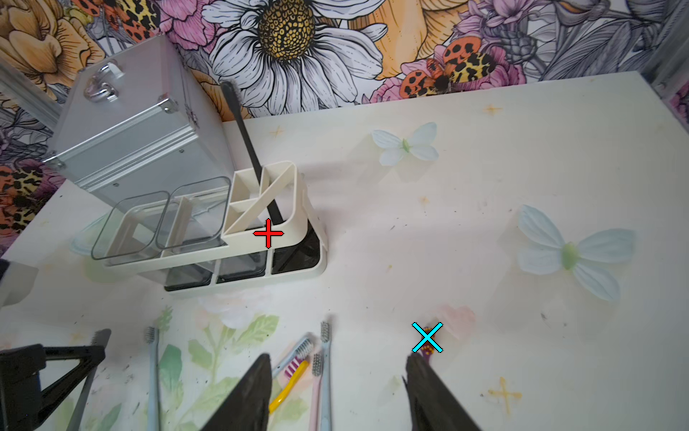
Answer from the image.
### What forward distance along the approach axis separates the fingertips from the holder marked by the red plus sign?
13.2 centimeters

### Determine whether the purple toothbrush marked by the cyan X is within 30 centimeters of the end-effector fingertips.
Yes

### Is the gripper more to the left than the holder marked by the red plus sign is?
No

